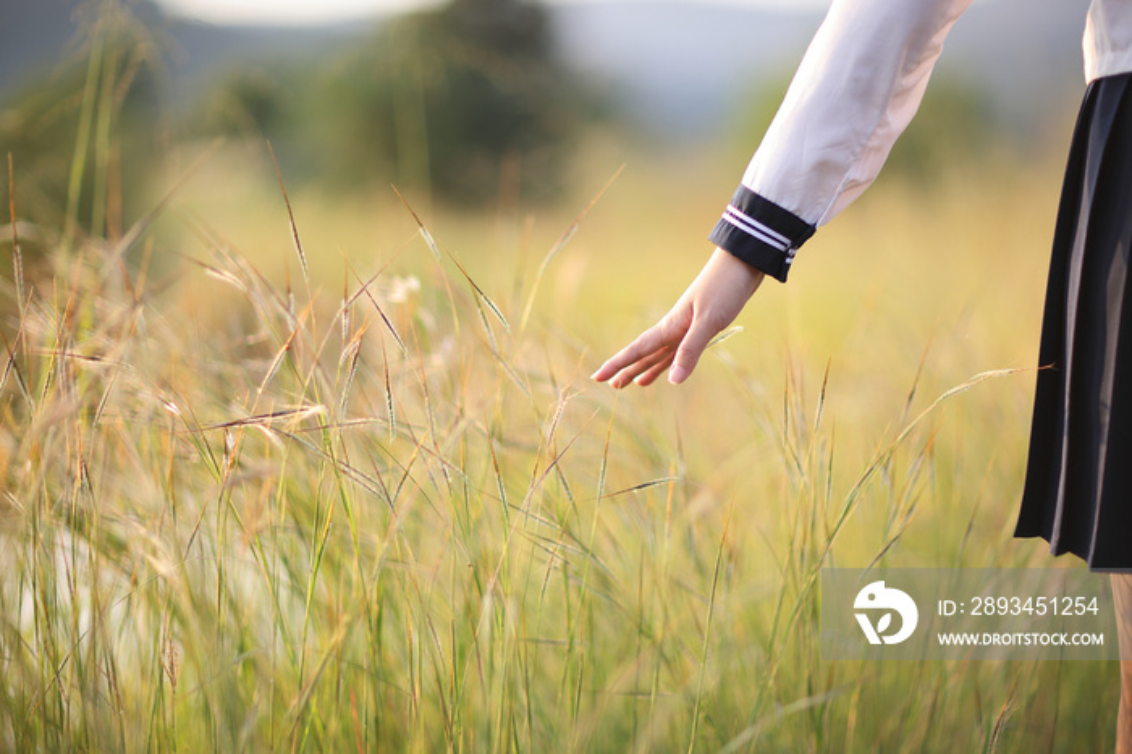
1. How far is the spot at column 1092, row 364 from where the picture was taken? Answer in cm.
109.9 cm
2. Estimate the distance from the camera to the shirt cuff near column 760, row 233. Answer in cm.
110.0 cm
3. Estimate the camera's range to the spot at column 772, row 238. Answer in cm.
109.7 cm
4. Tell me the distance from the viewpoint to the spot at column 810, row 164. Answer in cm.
107.8 cm
